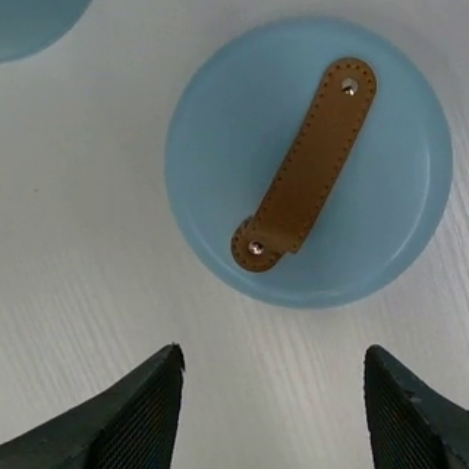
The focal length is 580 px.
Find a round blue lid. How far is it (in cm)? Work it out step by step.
Pixel: (244, 106)
Opposite edges: (206, 265), (409, 62)
Apparent size = √((409 − 206)² + (265 − 62)²) = 287 px
Actual size ≈ 10.2 cm
Distance from the camera = focal length × actual size / apparent size = 580 × 10.2 / 287 = 20.6 cm
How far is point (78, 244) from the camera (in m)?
0.243
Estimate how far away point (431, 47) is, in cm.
21.1
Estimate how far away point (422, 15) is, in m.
0.209
